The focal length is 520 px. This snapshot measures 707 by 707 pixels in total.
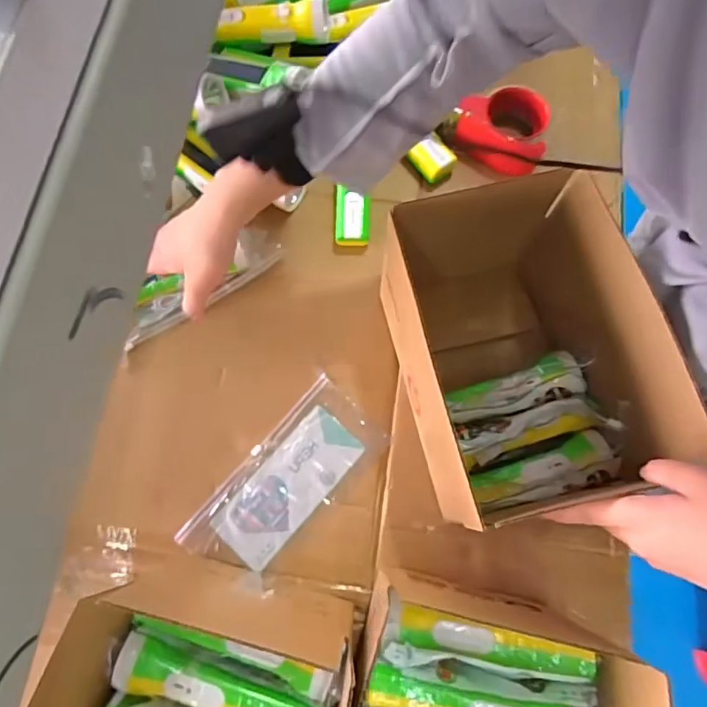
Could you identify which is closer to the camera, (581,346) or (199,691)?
(199,691)

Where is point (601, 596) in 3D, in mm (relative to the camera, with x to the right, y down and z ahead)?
(249, 245, 535)

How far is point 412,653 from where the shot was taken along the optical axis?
0.423 meters

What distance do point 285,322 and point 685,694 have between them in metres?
1.716

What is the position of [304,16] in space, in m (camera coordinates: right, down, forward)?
(-0.065, -0.440, 0.657)

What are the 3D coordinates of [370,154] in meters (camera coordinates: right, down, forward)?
(0.013, -0.154, 0.394)

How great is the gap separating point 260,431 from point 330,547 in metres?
0.151

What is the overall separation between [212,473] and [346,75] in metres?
0.432

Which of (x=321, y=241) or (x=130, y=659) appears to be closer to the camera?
(x=130, y=659)

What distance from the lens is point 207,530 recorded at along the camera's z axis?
0.552 m

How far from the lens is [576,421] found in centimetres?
52.7

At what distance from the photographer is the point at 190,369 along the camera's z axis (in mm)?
597

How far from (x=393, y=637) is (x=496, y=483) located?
0.169m

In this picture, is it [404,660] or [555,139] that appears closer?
[404,660]

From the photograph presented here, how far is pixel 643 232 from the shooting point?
480mm

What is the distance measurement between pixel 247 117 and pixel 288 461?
36.0cm

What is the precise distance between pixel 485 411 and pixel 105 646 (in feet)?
1.248

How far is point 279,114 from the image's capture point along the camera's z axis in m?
0.338

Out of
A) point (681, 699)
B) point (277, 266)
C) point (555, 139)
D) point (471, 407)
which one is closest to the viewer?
point (471, 407)

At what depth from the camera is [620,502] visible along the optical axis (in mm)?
366

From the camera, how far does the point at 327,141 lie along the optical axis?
0.365m

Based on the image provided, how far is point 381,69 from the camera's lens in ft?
1.118

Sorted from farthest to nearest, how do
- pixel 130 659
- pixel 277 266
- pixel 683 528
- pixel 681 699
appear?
pixel 681 699 > pixel 277 266 > pixel 130 659 > pixel 683 528
